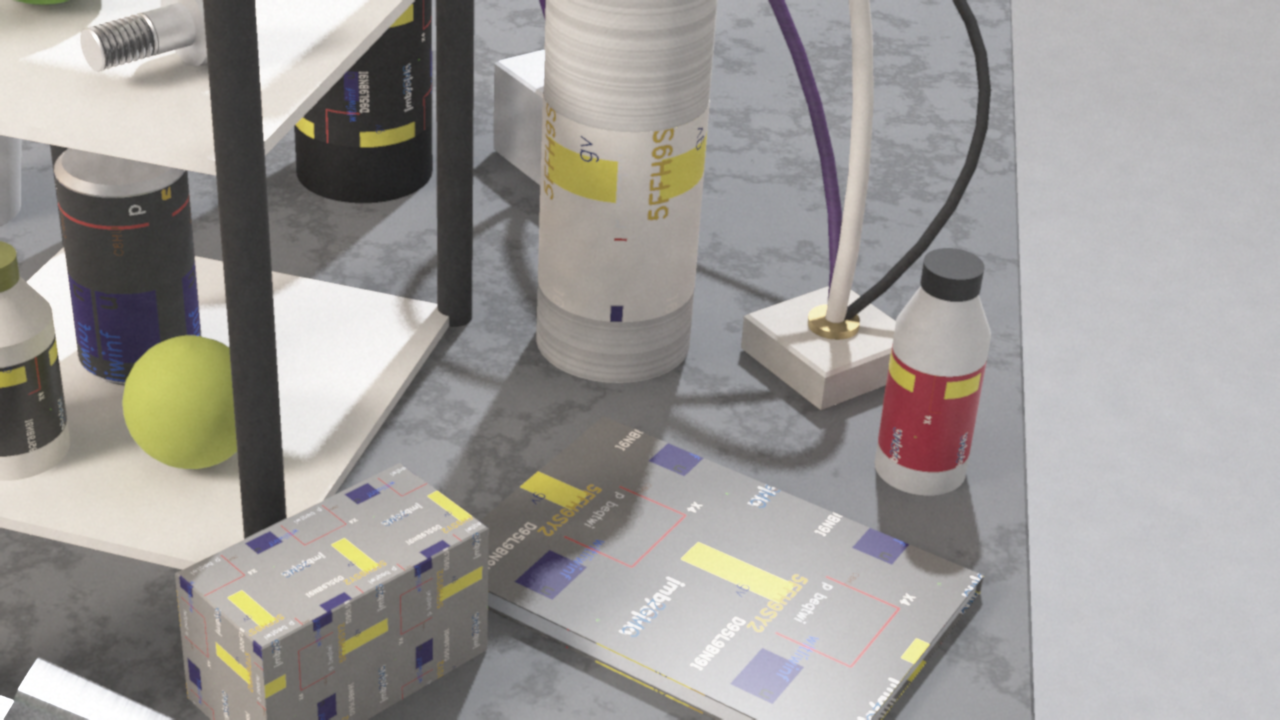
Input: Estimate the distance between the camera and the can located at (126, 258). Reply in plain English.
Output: In camera coordinates, the can located at (126, 258) has a depth of 0.992 meters.
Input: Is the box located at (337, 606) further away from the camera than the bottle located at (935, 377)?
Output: no
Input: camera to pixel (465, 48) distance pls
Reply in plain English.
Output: The estimated depth of pixel (465, 48) from the camera is 1.023 meters.
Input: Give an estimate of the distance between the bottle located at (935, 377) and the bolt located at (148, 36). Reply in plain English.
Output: The bottle located at (935, 377) and the bolt located at (148, 36) are 0.409 meters apart.
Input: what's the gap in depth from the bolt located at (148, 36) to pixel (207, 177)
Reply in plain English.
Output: Relative to the camera, pixel (207, 177) is deeper than the bolt located at (148, 36) by 0.406 meters.
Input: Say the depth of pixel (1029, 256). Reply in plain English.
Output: The distance from the camera to pixel (1029, 256) is 3.038 meters.
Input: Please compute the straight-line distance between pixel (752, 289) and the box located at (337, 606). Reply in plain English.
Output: The 3D distance between pixel (752, 289) and the box located at (337, 606) comes to 0.436 meters.
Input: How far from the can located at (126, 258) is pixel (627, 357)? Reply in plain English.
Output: The straight-line distance between pixel (627, 357) and the can located at (126, 258) is 0.271 meters.
